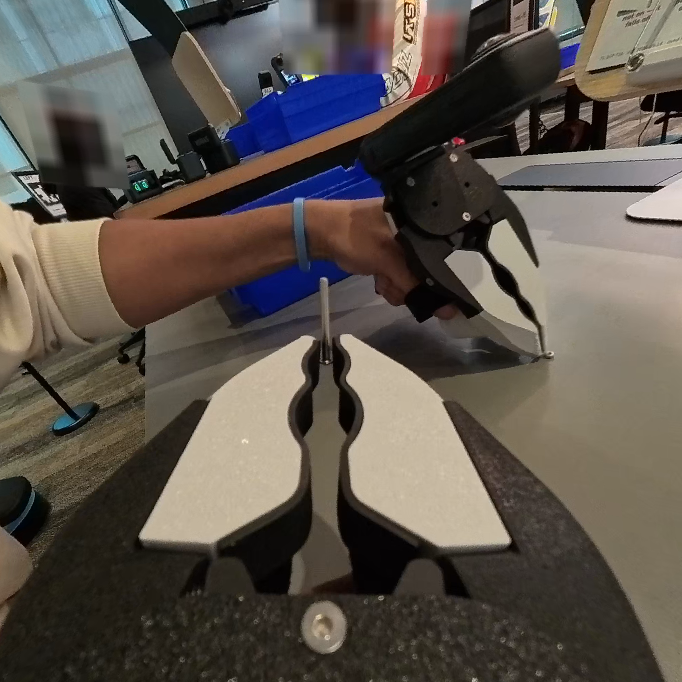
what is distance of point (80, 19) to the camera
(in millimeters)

3845mm

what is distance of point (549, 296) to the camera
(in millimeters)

321mm

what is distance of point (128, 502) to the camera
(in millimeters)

66mm

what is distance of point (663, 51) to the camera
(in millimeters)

303mm

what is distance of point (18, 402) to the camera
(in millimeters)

2412mm

